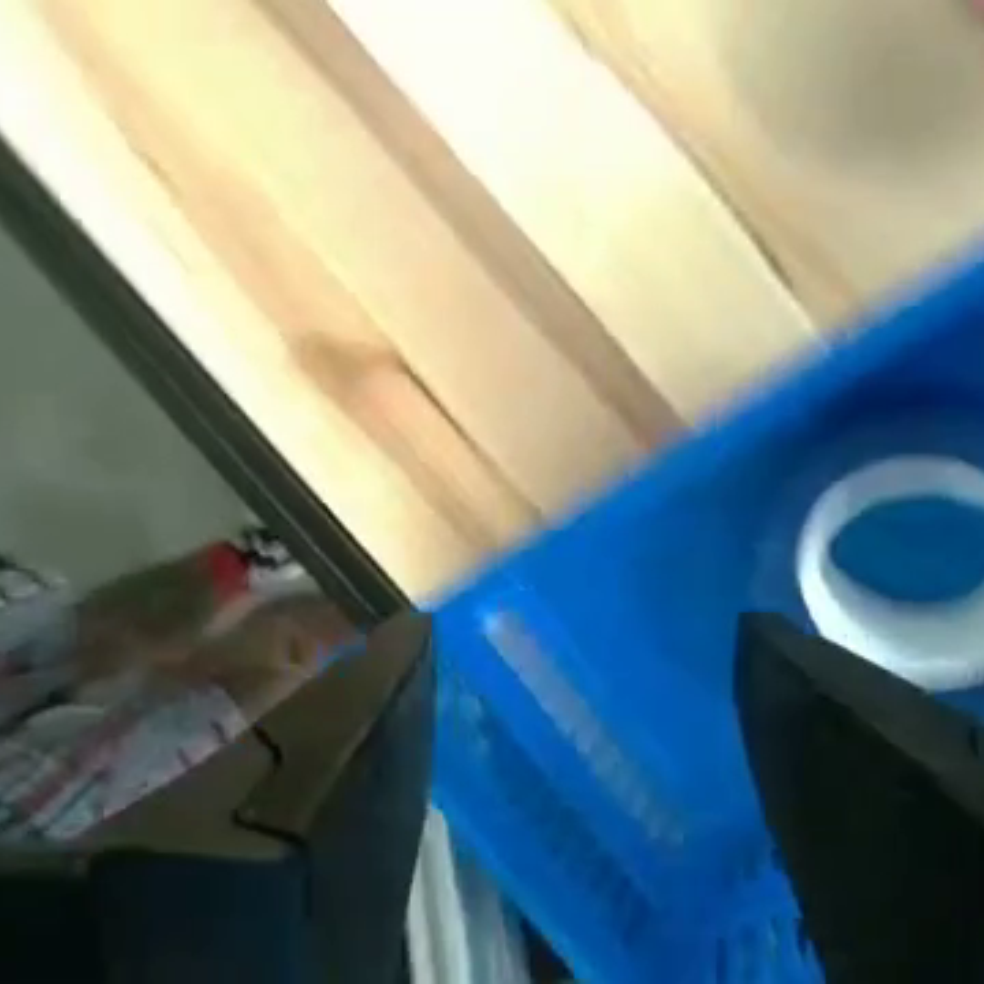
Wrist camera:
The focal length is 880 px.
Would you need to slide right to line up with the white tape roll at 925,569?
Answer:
Yes
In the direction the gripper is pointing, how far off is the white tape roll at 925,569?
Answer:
The white tape roll at 925,569 is 7.7 cm ahead.
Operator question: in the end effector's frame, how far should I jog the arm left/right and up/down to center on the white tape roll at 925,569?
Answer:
It's 7.8 cm right and 2.7 cm down.
